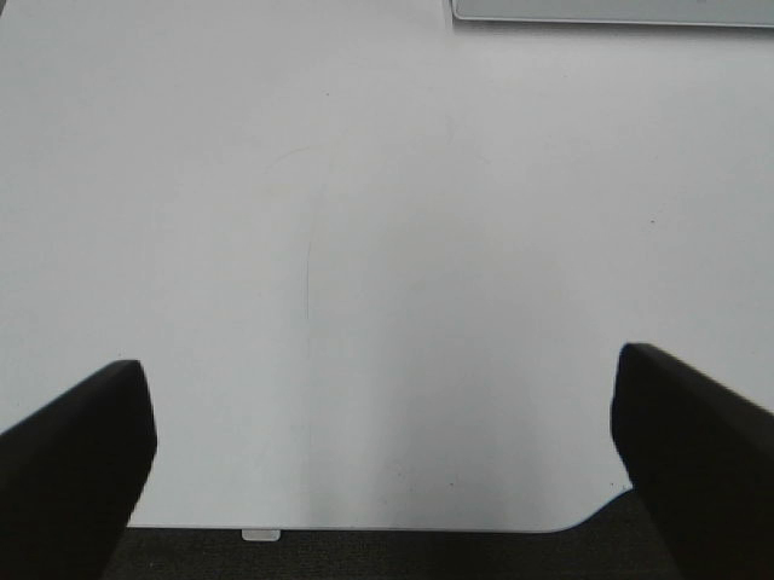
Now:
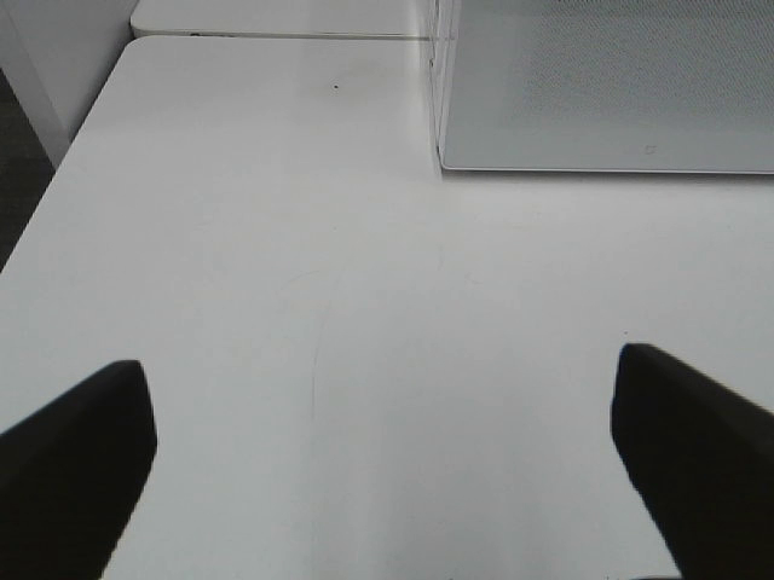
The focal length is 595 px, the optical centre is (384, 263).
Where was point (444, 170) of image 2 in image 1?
[456, 20]
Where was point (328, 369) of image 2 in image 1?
[319, 260]
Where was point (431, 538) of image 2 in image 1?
[429, 443]
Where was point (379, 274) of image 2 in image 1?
[375, 148]
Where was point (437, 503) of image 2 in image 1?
[437, 406]
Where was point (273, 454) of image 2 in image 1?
[262, 355]
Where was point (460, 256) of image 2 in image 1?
[469, 127]
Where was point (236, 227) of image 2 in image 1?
[208, 87]
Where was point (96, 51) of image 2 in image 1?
out of view
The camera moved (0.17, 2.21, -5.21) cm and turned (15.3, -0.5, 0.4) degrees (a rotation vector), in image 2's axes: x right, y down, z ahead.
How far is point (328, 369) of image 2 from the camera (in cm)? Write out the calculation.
In image 1: (319, 260)
Lens distortion: small
Without the rotation = (319, 260) rotated by (-15.3, 0.5, -0.4) degrees = (323, 423)
Shift in y = 423 - 369 = 54 px
Pixels from centre = 423 - 263 = 160 px
Depth = (focal length · move down - pixels from centre · move ahead) / shift = (595 · 2.21 - 160 · (-5.21)) / 54 = (1314.95 - (-833.6)) / 54 = 2148.55 / 54 = 39.8 cm
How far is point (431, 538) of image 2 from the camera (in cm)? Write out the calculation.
In image 1: (429, 443)
Lens distortion: small
Without the rotation = (429, 443) rotated by (-15.3, 0.5, -0.4) degrees = (442, 637)
Shift in y = 637 - 538 = 99 px
Pixels from centre = 637 - 263 = 374 px
Depth = (focal length · move down - pixels from centre · move ahead) / shift = (595 · 2.21 - 374 · (-5.21)) / 99 = (1314.95 - (-1948.54)) / 99 = 3263.49 / 99 = 33.0 cm
